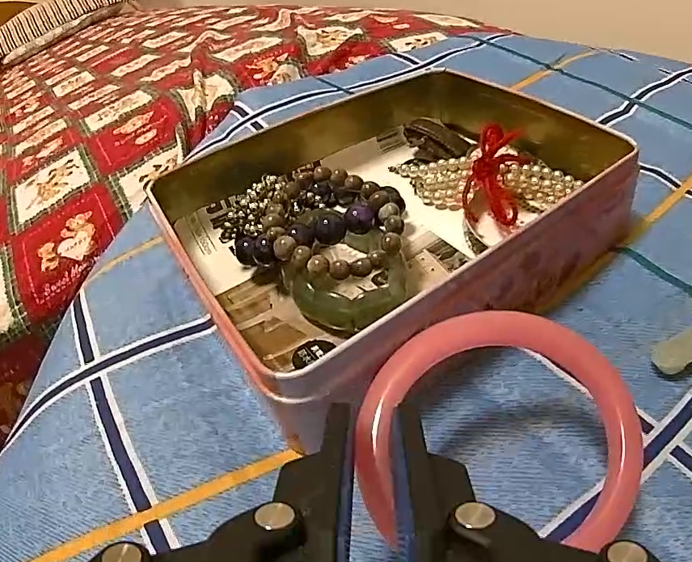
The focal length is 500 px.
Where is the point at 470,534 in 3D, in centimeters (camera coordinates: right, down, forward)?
(2.0, 4.2, 7.3)

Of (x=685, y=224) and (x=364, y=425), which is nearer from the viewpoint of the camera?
(x=364, y=425)

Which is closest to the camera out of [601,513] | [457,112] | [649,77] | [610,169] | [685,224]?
[601,513]

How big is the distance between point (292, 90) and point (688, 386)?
0.327 metres

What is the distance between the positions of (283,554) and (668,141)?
0.335m

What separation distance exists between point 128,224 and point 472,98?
22.9 centimetres

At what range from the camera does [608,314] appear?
7.47 inches

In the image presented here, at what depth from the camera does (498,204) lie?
0.771 ft

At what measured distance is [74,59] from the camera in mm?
981

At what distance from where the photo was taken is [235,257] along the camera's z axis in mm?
245

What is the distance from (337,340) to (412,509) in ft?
0.403

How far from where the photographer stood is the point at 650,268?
203 mm

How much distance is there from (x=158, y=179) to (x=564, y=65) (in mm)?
333

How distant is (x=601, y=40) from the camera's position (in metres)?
1.155

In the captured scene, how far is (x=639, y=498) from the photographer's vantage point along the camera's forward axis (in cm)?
13.0

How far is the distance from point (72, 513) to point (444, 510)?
0.476 ft

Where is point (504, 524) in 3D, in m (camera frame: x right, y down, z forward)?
(0.026, 0.041, 0.074)

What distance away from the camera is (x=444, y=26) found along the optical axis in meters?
0.555

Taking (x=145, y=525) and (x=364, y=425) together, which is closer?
(x=364, y=425)

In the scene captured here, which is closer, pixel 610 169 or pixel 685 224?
pixel 610 169

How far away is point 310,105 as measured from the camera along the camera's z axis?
0.342 metres

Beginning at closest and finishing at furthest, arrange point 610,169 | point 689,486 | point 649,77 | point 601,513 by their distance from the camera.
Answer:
point 601,513
point 689,486
point 610,169
point 649,77

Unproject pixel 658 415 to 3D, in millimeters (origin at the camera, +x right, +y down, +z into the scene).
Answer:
(114, 49, 151)
